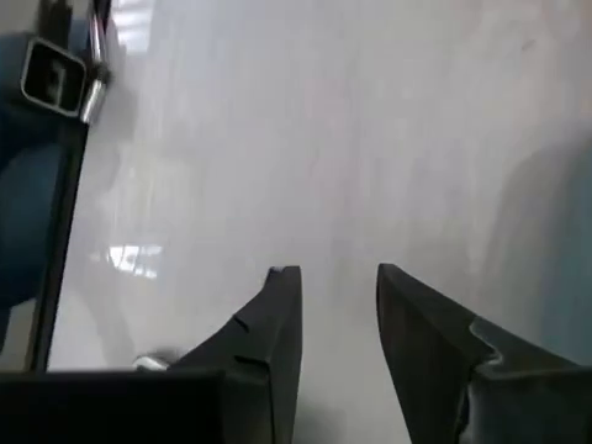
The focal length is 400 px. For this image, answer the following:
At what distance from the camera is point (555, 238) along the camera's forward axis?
0.660ft

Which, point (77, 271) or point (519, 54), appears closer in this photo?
point (519, 54)

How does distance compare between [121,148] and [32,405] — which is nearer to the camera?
[32,405]

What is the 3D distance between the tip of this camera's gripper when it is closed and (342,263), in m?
0.130

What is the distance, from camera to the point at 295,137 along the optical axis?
25.5 centimetres

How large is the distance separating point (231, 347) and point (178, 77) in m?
0.267

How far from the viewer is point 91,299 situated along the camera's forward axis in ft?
0.968

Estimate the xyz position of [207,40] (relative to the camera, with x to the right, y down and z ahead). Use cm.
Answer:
(-6.2, -12.9, 28.4)

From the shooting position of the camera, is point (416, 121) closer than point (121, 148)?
Yes

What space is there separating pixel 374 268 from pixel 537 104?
125 millimetres

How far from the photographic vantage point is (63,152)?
31.0 cm

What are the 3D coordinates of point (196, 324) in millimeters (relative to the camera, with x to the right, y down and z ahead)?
(-65, 68, 266)

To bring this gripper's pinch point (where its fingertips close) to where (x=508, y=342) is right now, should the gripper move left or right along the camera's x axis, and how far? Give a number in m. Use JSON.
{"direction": "right", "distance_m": 0.021}

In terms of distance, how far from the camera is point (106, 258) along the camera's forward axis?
0.295 metres

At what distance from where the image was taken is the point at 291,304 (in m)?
0.082

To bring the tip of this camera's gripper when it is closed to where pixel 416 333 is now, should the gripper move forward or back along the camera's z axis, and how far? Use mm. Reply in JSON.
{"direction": "back", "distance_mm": 33}

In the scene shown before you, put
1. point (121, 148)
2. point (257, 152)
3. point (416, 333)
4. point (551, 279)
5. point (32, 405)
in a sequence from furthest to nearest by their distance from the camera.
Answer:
1. point (121, 148)
2. point (257, 152)
3. point (551, 279)
4. point (416, 333)
5. point (32, 405)

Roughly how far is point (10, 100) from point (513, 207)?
320 millimetres

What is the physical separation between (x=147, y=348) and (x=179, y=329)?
0.095 ft

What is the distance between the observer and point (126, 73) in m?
0.305

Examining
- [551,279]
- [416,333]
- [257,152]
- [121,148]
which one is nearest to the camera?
[416,333]

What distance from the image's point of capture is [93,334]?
0.958 ft

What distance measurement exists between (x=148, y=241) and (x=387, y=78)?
193 millimetres

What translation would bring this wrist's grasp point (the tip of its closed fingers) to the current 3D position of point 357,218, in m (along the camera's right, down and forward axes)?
(0.023, -0.020, 0.128)

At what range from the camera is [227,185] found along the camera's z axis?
26.8 centimetres

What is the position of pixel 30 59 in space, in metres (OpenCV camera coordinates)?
(-0.177, -0.108, 0.268)

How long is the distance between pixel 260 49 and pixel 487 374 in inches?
10.23
